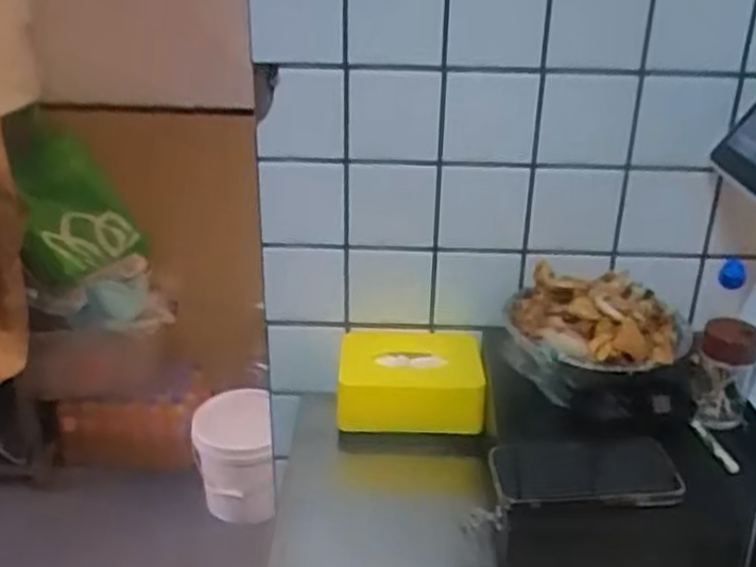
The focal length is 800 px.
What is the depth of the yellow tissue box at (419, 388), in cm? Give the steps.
Endpoints: (336, 381), (485, 381)
Actual size ≈ 17.3 cm
Size in pixels = 485 − 336 = 149 px
Depth = focal length × actual size ÷ size in pixels = 800 × 17.3 ÷ 149 = 92.9 cm
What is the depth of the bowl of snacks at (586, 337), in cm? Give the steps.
Endpoints: (504, 342), (692, 342)
Actual size ≈ 19.2 cm
Size in pixels = 692 − 504 = 188 px
Depth = focal length × actual size ÷ size in pixels = 800 × 19.2 ÷ 188 = 81.7 cm
